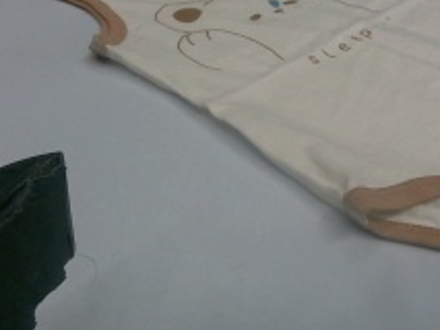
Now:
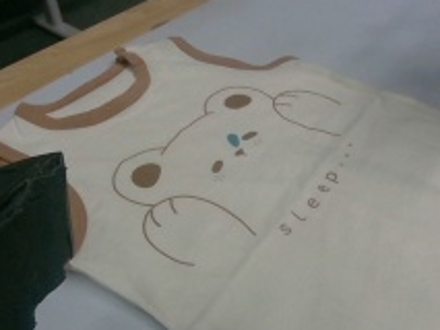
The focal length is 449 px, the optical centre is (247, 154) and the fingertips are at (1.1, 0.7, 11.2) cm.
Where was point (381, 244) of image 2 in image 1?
[407, 78]
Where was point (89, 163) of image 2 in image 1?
[135, 3]
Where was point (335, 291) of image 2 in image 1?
[356, 100]
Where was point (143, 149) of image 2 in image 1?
[188, 0]
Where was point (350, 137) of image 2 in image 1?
[388, 13]
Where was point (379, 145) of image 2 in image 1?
[416, 21]
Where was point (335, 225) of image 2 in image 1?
[364, 63]
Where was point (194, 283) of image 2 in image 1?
[218, 78]
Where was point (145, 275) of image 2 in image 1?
[174, 68]
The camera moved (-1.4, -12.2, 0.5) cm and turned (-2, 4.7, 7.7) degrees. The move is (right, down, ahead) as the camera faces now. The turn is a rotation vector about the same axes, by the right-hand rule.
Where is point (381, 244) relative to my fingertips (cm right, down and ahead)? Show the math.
Same point in image 1: (407, 78)
Lens distortion: small
Corrected for the turn = (407, 78) rotated by (2, -4.7, -7.7) degrees = (355, 46)
Disparity in y = 46 − 244 = -198 px
Pixels from centre = 46 − 154 = -108 px
Depth = (focal length × move down − pixels from centre × move ahead) ÷ disparity = (449 × (-12.2) − (-108) × 0.5) ÷ (-198) = (-5477.8 − (-54)) ÷ (-198) = -5423.8 ÷ (-198) = 27.4 cm
Right of the camera = (x − centre x) × depth ÷ focal length = (381 − 247) × 27.4 ÷ 449 = 8.2 cm
Down from the camera = (y − centre y) × depth ÷ focal length = (244 − 154) × 27.4 ÷ 449 = 5.5 cm
From the fingertips = (right, down, depth) − fingertips = (8.2, 5.5, 27.4) − (1.1, 0.7, 11.2) = (7.1, 4.8, 16.2) cm
If I closed now, would that point be between the fingertips? no
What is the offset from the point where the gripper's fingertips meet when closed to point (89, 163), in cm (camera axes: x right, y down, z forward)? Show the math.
Same point in image 1: (135, 3)
Lens distortion: small
Corrected for the turn = (135, 3) rotated by (2, -4.7, -7.7) degrees = (72, 1)
Disparity in y = 1 − 163 = -162 px
Pixels from centre = 1 − 154 = -153 px
Depth = (focal length × move down − pixels from centre × move ahead) ÷ disparity = (449 × (-12.2) − (-153) × 0.5) ÷ (-162) = (-5477.8 − (-76.5)) ÷ (-162) = -5401.3 ÷ (-162) = 33.3 cm
Right of the camera = (x − centre x) × depth ÷ focal length = (89 − 247) × 33.3 ÷ 449 = -11.7 cm
Down from the camera = (y − centre y) × depth ÷ focal length = (163 − 154) × 33.3 ÷ 449 = 0.7 cm
From the fingertips = (right, down, depth) − fingertips = (-11.7, 0.7, 33.3) − (1.1, 0.7, 11.2) = (-12.8, 0.0, 22.1) cm
If I closed now, would that point be between the fingertips? no
